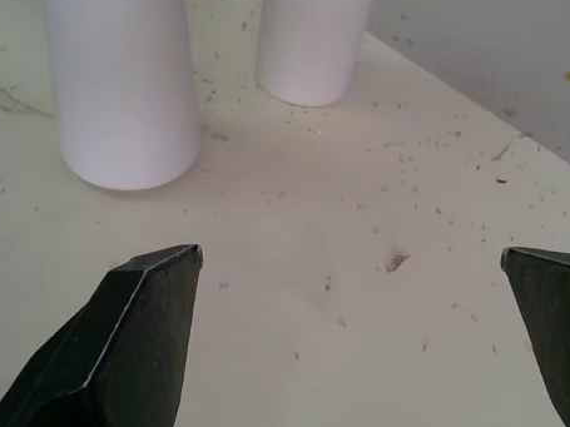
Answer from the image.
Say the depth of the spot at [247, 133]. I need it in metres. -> The camera is 0.340 metres from the spot at [247, 133].
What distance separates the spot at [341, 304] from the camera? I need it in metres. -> Approximately 0.262 metres.
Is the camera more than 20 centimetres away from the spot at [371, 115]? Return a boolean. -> true
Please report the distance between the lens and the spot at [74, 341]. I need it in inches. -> 2.6 inches.
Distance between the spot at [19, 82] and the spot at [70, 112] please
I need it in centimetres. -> About 10.4 centimetres.
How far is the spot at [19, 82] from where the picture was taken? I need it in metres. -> 0.338 metres.
